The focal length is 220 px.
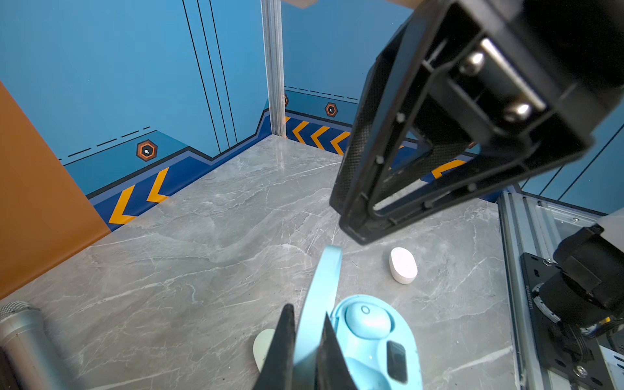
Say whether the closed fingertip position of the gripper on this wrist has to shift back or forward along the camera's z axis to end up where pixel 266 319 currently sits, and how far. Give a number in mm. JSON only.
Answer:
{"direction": "forward", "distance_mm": 240}

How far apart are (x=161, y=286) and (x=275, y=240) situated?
207 millimetres

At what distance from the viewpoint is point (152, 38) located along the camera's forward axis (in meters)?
0.445

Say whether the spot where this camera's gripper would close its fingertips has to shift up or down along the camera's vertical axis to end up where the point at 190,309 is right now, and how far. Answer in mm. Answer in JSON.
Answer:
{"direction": "down", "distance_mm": 125}

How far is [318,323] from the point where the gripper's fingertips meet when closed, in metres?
0.022

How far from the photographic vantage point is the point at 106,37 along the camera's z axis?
1.270 ft

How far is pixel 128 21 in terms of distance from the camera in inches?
15.97

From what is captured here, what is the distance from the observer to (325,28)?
61.5 centimetres

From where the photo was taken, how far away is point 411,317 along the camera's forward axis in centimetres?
33.8

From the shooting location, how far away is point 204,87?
573 mm

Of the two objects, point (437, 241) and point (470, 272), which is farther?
point (437, 241)

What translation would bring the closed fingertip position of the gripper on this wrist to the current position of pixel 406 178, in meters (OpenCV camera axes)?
(0.060, -0.057, 0.031)

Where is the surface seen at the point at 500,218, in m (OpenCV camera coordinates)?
(0.467, 0.062, 0.517)

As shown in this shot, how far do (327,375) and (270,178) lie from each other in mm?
566

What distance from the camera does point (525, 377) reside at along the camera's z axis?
0.287m

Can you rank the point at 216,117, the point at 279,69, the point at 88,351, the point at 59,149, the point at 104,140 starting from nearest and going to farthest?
the point at 88,351 < the point at 59,149 < the point at 104,140 < the point at 216,117 < the point at 279,69

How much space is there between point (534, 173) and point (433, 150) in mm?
49

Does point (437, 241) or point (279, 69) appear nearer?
point (437, 241)

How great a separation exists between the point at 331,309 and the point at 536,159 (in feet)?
0.284

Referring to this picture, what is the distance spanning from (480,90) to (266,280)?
0.378 m

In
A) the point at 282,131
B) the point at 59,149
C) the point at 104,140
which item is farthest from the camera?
the point at 282,131

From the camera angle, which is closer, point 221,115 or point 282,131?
point 221,115

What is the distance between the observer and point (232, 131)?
0.701 m

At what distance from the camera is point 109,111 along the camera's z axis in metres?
0.423

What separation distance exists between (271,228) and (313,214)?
100mm

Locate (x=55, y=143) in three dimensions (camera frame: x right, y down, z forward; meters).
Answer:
(-0.426, -0.075, 0.373)

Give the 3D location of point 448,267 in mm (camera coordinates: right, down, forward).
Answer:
(267, 134, 404)
